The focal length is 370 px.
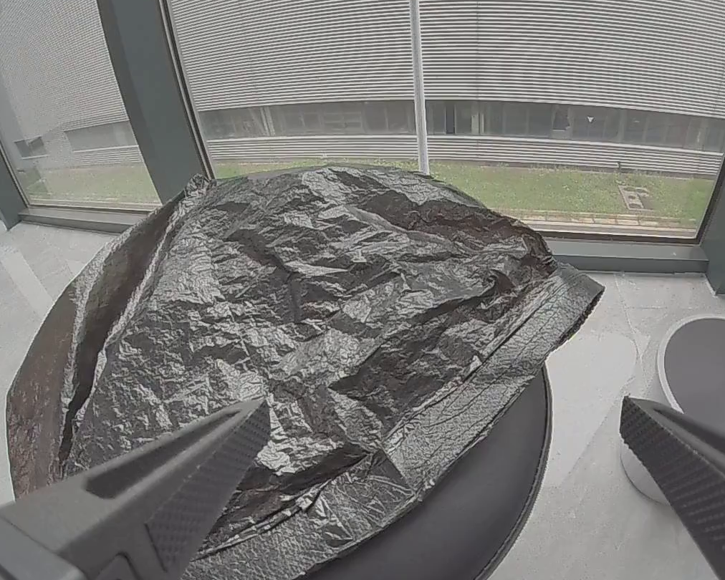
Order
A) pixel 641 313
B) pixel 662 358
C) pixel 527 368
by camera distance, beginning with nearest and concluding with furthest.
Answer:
pixel 527 368 < pixel 662 358 < pixel 641 313

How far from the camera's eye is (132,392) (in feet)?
0.601

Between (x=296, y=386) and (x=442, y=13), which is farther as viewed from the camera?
(x=442, y=13)

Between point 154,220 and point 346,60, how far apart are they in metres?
0.648

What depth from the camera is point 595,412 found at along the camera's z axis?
22.78 inches

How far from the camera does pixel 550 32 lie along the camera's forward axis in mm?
553

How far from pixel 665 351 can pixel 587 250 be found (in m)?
0.485

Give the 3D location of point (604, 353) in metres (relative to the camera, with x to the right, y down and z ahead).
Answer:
(0.476, 0.146, 0.653)

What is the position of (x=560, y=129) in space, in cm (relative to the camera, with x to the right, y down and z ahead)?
(43.1, -34.7, 68.9)

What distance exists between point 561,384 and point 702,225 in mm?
604

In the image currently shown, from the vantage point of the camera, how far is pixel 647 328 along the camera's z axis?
0.663 m

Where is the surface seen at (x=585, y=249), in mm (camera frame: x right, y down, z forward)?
(549, -86, 811)

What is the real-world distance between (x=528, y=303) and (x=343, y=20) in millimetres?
766

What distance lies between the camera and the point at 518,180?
80.7cm

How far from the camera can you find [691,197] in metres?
0.673

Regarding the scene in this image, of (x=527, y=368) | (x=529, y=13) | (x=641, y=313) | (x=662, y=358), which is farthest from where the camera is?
(x=641, y=313)

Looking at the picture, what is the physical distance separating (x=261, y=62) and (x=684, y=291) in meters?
1.185

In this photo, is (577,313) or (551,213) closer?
(577,313)

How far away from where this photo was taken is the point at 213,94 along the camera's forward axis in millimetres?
890

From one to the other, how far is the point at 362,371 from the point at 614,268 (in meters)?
0.877

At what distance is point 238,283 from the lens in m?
0.215

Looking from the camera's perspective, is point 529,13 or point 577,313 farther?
point 529,13

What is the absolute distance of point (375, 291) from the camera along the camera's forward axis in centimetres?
19.0
